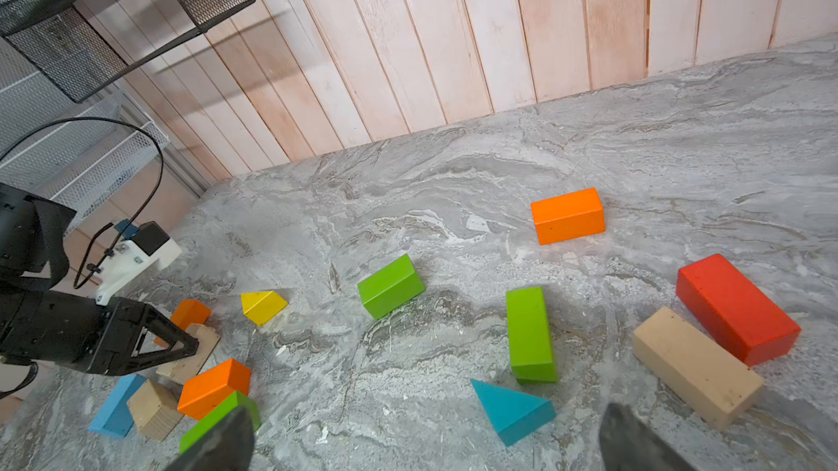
Prompt: Is the gripper currently to the right of the green brick near (532, 359), so that it must move left? True or false?
Response: False

Prompt: Along the gripper's axis, how far is the tan block near (697, 368) ahead of the jaws? (in cm) Digits only.
Response: 8.8

Prompt: How far should the hand move laterally to line up with the tan block near (697, 368)? (in cm) Digits only. Count right as positive.
Response: 15.6

Prompt: Estimate how far from the lens the green brick near (532, 359) is. (in cm) Digits only.
Response: 24.9

